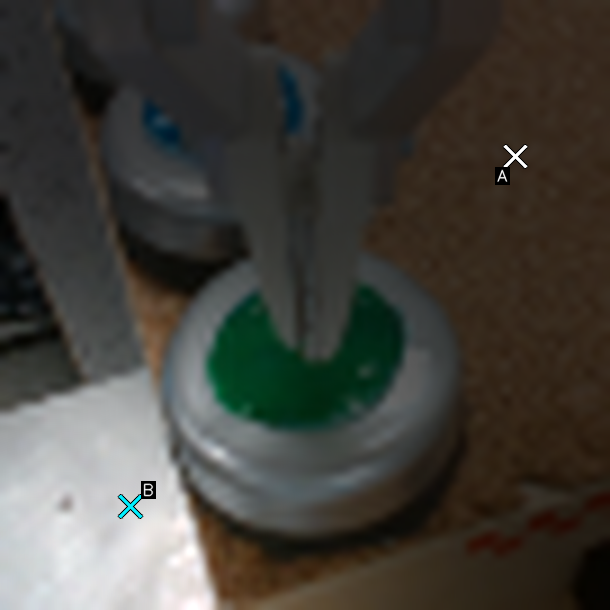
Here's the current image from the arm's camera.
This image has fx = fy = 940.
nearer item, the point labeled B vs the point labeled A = The point labeled A
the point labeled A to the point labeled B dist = 19.3 inches
